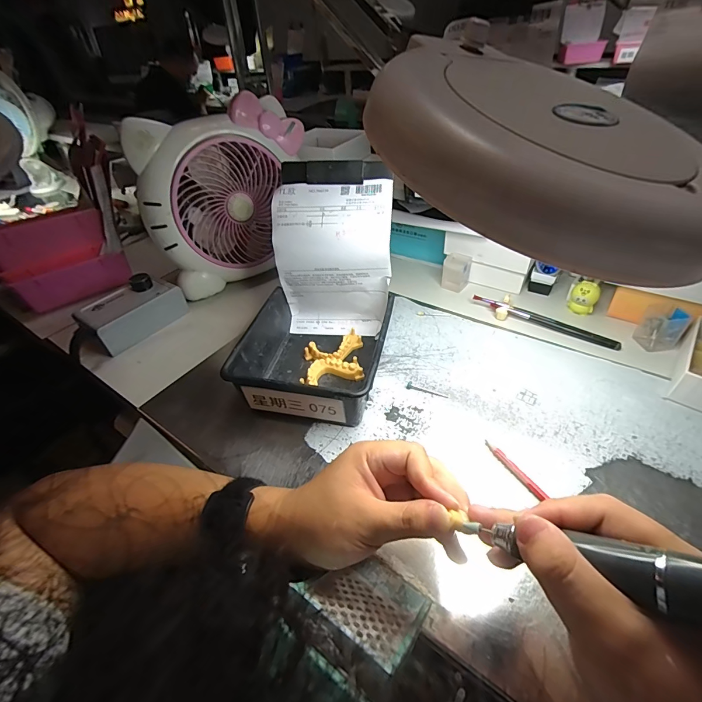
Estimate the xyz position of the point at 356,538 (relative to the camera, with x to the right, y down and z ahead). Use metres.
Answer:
(0.004, 0.119, 0.234)

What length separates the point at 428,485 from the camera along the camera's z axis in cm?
23.7

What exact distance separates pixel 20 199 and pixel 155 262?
55.9cm

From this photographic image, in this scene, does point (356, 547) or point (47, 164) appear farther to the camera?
point (47, 164)

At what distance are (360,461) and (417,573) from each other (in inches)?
4.44

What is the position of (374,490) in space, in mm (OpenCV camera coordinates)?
(16, 97, 254)

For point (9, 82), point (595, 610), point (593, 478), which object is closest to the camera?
point (595, 610)

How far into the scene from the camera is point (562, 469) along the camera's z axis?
34.6cm

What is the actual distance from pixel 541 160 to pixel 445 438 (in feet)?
0.919

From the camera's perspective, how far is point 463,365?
46.2 centimetres

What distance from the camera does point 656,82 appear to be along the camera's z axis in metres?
0.431

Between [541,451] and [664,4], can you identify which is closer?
[541,451]

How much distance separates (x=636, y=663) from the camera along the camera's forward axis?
5.86 inches

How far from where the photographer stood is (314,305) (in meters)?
0.518

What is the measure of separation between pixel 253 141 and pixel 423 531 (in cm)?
56.9

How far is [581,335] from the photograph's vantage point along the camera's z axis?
0.485 meters

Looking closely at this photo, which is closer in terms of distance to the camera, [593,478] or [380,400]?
[593,478]

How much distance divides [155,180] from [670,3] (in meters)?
0.667

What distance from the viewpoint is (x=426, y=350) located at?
48.8 cm

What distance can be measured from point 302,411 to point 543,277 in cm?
41.4

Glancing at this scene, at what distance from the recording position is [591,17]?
1.603 meters

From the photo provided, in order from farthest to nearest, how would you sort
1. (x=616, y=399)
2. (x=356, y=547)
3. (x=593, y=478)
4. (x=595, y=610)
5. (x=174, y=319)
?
(x=174, y=319) → (x=616, y=399) → (x=593, y=478) → (x=356, y=547) → (x=595, y=610)

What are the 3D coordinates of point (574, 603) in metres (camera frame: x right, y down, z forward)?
(0.096, 0.108, 0.158)
